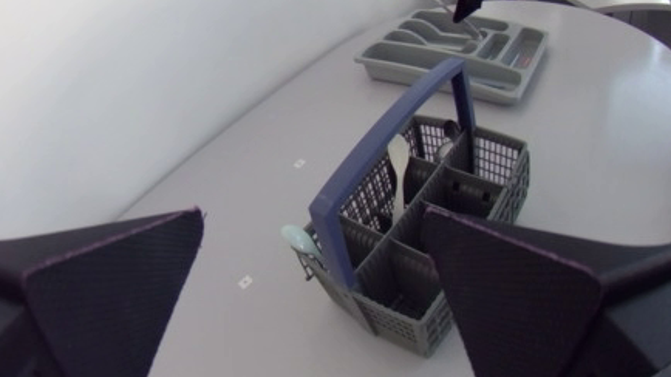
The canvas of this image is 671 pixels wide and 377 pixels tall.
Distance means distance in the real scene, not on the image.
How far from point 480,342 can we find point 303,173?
0.52 metres

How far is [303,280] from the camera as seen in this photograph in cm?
43.7

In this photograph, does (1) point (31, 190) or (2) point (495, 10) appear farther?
(2) point (495, 10)

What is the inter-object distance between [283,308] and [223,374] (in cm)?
11.5

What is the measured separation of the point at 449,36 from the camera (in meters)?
0.73

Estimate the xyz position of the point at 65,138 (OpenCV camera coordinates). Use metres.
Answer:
(-0.518, -0.078, 0.526)

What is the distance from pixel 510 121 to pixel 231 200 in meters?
0.49

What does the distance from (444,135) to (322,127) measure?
0.32 metres

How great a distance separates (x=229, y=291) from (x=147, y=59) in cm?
48.0

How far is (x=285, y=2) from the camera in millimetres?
769

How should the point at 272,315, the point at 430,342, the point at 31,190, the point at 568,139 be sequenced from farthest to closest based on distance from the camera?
the point at 31,190
the point at 568,139
the point at 272,315
the point at 430,342

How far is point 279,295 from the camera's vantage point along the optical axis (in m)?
0.43

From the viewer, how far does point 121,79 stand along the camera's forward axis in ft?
1.87

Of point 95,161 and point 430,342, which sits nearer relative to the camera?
point 430,342

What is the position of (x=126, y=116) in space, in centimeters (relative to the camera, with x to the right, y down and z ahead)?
(-42.1, -13.4, 60.4)

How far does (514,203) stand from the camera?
338 millimetres

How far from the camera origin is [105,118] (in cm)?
57.4

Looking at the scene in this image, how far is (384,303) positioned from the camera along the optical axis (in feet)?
1.16

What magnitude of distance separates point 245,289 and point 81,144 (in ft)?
1.46

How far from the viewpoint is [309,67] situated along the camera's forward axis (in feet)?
2.93

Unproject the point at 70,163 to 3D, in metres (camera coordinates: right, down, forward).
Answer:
(-0.521, -0.032, 0.548)

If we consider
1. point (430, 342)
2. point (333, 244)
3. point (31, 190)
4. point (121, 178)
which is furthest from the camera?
point (121, 178)

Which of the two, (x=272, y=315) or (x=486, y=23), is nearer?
(x=272, y=315)
